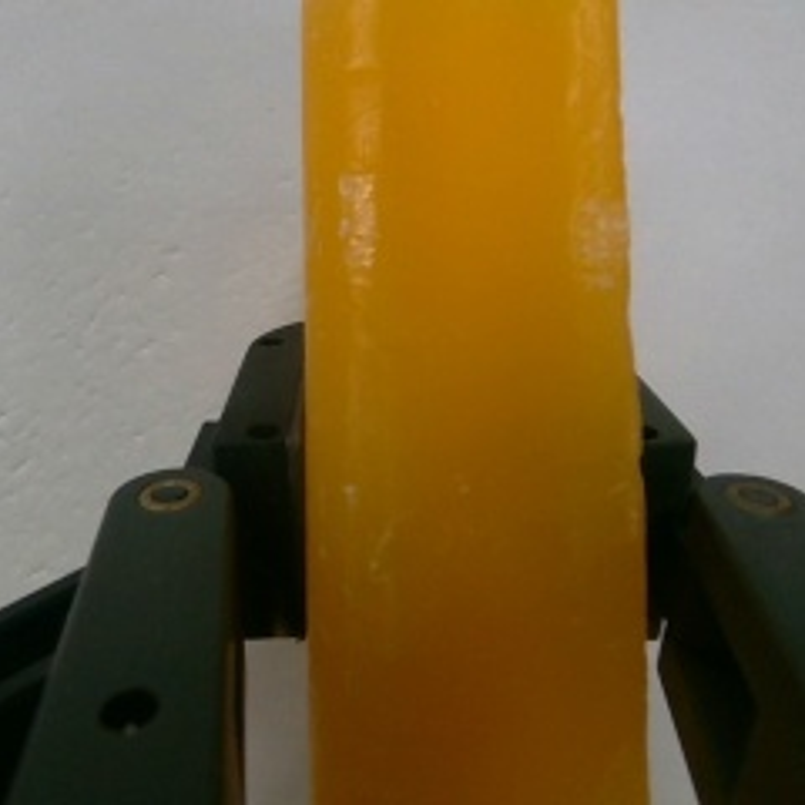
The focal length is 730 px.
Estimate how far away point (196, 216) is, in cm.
13.0
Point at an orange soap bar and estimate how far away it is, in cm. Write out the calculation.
Pixel: (477, 581)
Edges: (306, 404), (635, 400)
Span in the image = sqrt((635 - 306)^2 + (404 - 400)^2) = 329 px
True span: about 3.4 cm
Distance from the camera = focal length * true span / span in the image = 730 * 3.4 / 329 = 7.5 cm
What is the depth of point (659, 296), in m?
0.133
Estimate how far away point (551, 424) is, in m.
0.074
